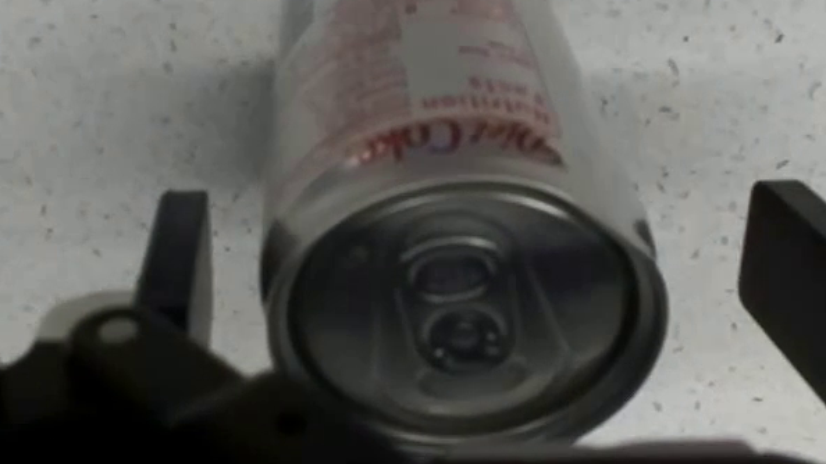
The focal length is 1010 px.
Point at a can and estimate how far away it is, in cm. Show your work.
Location: (462, 281)
Endpoints: (266, 182), (616, 157)
Span in pixels = √((616 − 266)² + (182 − 157)²) = 351 px
Physical span ≈ 5.0 cm
Distance from the camera = focal length × physical span ÷ span in pixels = 1010 × 5.0 ÷ 351 = 14.4 cm
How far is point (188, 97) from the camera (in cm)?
24.2
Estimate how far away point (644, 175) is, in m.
0.250
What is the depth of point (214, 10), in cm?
23.0
